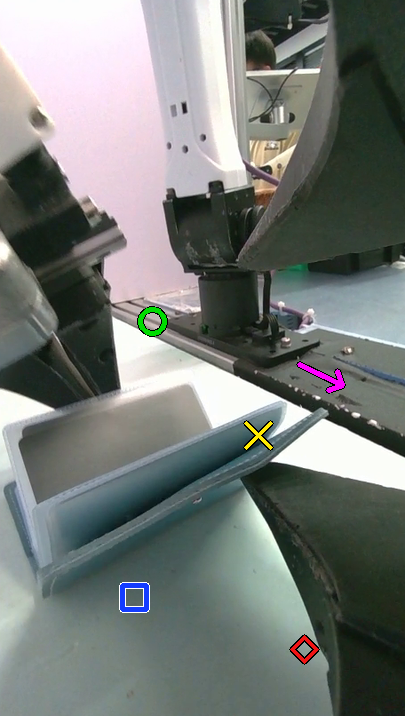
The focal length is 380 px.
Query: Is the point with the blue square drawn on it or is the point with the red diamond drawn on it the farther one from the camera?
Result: The point with the blue square drawn on it
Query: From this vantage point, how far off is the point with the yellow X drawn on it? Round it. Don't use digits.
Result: Fifteen centimetres
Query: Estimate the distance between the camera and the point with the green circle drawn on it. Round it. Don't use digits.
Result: Fifty-two centimetres
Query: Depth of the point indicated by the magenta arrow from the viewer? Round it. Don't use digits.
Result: Twenty-eight centimetres
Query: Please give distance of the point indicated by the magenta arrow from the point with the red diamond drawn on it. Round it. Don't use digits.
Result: Nineteen centimetres
